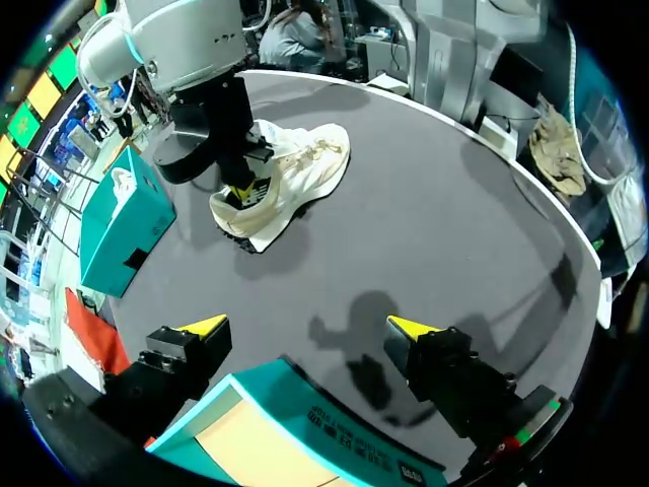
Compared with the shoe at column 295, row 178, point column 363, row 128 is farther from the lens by 0.12 m.
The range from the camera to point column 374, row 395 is 0.24 m.
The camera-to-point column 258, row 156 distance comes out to 0.21 m.
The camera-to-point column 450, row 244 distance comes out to 0.30 m.
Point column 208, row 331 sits 0.08 m from the camera.
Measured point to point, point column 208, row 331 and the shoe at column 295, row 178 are 0.27 m apart.
